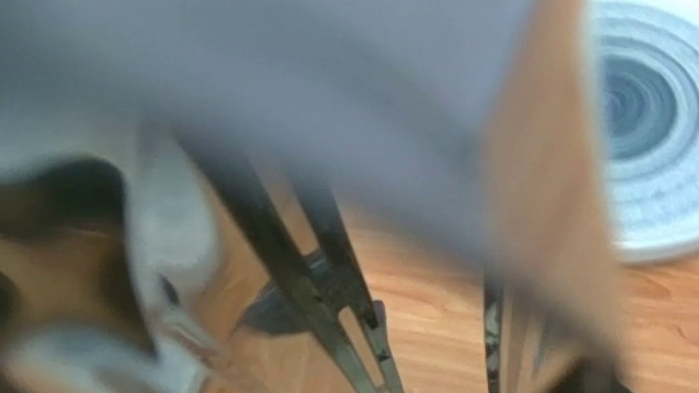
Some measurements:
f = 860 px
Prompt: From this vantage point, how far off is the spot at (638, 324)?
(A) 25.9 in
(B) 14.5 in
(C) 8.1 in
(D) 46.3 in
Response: B

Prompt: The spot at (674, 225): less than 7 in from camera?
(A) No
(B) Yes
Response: A

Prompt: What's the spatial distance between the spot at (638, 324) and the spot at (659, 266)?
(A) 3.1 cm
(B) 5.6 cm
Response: A

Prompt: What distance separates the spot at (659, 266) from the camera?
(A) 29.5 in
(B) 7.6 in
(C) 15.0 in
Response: C

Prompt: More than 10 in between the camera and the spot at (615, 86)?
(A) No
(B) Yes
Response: B

